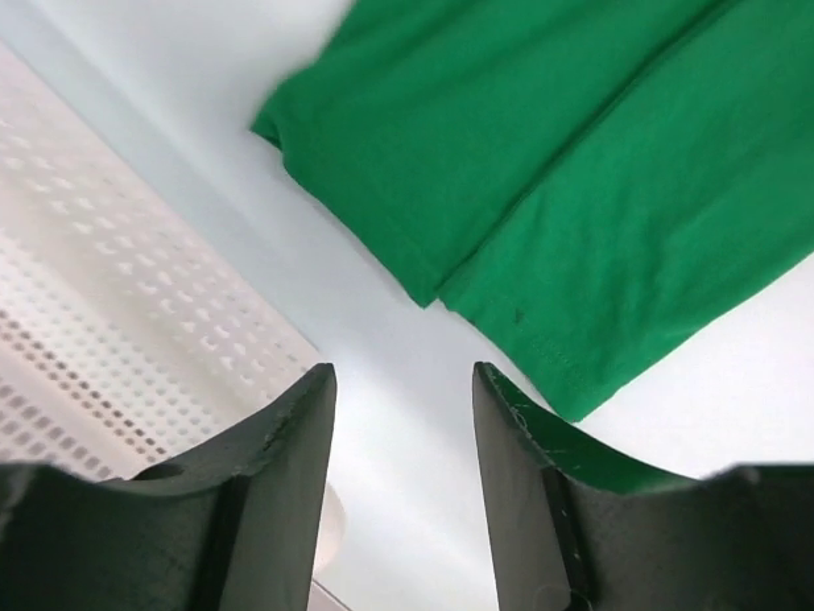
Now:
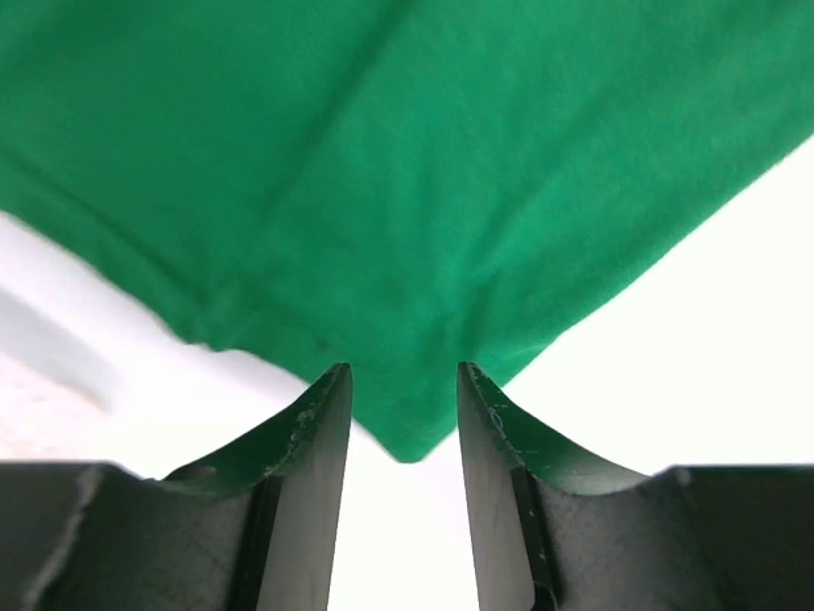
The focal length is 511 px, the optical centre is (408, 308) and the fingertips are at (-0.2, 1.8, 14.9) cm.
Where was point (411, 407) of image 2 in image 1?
[581, 372]
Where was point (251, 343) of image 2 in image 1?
[467, 310]
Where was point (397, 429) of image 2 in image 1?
[566, 390]
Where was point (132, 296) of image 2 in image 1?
[391, 268]
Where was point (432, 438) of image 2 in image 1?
[594, 401]
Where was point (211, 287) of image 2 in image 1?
[454, 264]
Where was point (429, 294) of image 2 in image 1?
[610, 281]
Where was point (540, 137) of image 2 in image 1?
[711, 170]
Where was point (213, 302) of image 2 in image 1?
[451, 276]
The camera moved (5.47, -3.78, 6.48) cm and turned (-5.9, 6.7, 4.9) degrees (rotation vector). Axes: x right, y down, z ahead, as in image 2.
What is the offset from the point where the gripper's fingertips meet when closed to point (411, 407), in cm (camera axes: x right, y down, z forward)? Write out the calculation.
In image 1: (581, 372)
Lens distortion: small
With the camera's turn undone = (581, 372) rotated by (5.9, -6.7, -4.9) degrees = (518, 306)
Parallax in x = 518 − 411 = 107 px
Pixels from centre = 518 − 408 = 110 px
Depth = (focal length × move right − pixels from centre × move ahead) ÷ parallax = (511 × 5.47 − 110 × 6.48) ÷ 107 = (2795.17 − 712.8) ÷ 107 = 2082.37 ÷ 107 = 19.5 cm
Right of the camera = (x − centre x) × depth ÷ focal length = (411 − 408) × 19.5 ÷ 511 = 0.1 cm
Down from the camera = (y − centre y) × depth ÷ focal length = (407 − 308) × 19.5 ÷ 511 = 3.8 cm
Offset = (right, down, depth) − fingertips = (0.1, 3.8, 19.5) − (-0.2, 1.8, 14.9) = (0.3, 2.0, 4.6) cm
Between the fingers? no
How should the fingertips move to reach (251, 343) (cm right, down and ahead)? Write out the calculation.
In image 1: (467, 310)
Lens distortion: small
With the camera's turn undone = (467, 310) rotated by (5.9, -6.7, -4.9) degrees = (405, 255)
Parallax in x = 405 − 251 = 154 px
Pixels from centre = 405 − 408 = -3 px
Depth = (focal length × move right − pixels from centre × move ahead) ÷ parallax = (511 × 5.47 − (-3) × 6.48) ÷ 154 = (2795.17 − (-19.44)) ÷ 154 = 2814.61 ÷ 154 = 18.3 cm
Right of the camera = (x − centre x) × depth ÷ focal length = (251 − 408) × 18.3 ÷ 511 = -5.6 cm
Down from the camera = (y − centre y) × depth ÷ focal length = (343 − 308) × 18.3 ÷ 511 = 1.3 cm
Offset = (right, down, depth) − fingertips = (-5.6, 1.3, 18.3) − (-0.2, 1.8, 14.9) = (-5.4, -0.5, 3.4) cm
Between the fingers? no
